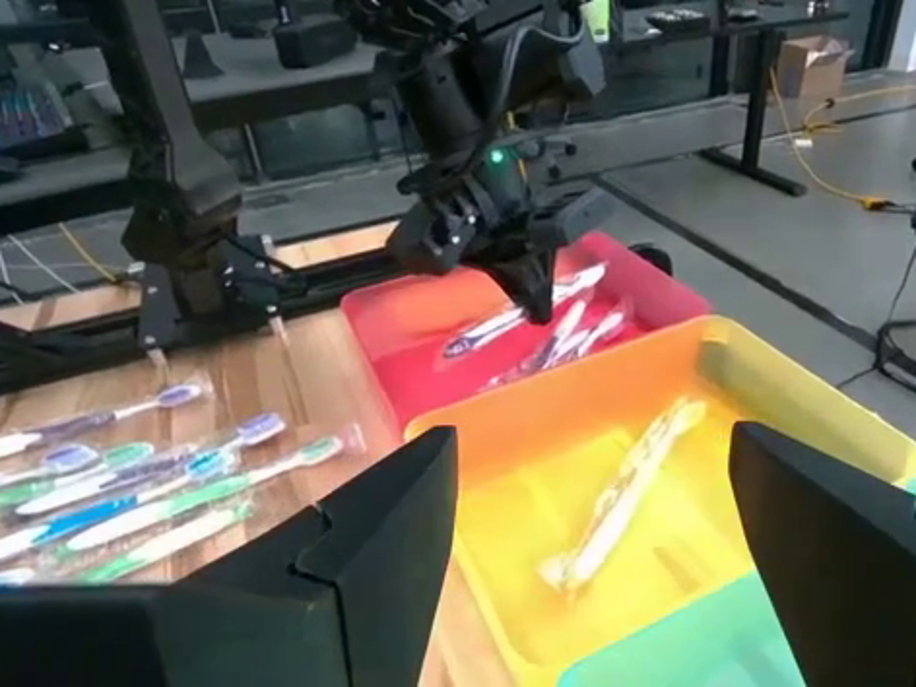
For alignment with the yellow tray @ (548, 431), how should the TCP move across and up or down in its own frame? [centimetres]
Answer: 1.0 to the left and 16.3 down
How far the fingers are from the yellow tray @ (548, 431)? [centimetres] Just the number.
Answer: 33.8
